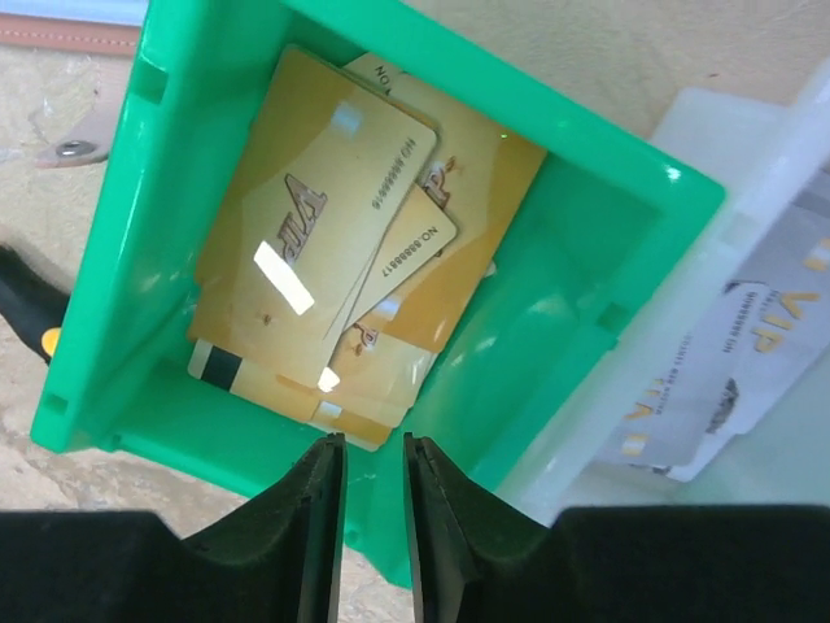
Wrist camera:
[request] Need depth of the green bin at (614,219) from the camera.
[reply] 13.7 centimetres.
[request] Operator question: is the green bin at (614,219) on the right of the gripper? Return a boolean.
[reply] true
